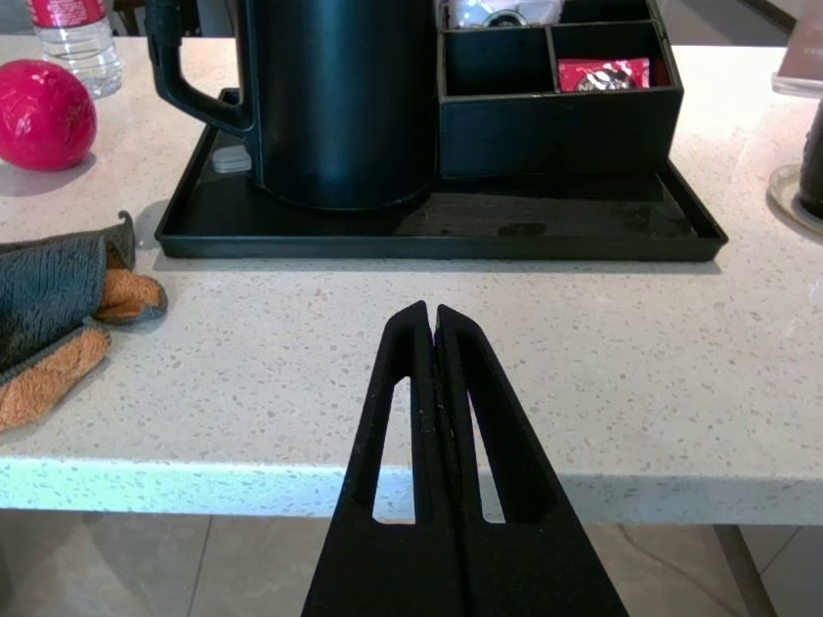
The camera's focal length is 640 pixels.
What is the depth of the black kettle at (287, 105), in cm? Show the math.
Real span ≈ 17.2 cm
Edge pixels: (174, 105), (436, 105)
Apparent span = 436 − 174 = 262 px
Distance from the camera = focal length × real span ÷ apparent span = 640 × 17.2 ÷ 262 = 42.0 cm
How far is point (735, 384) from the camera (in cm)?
33.1
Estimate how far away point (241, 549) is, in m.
1.219
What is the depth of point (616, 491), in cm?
29.6
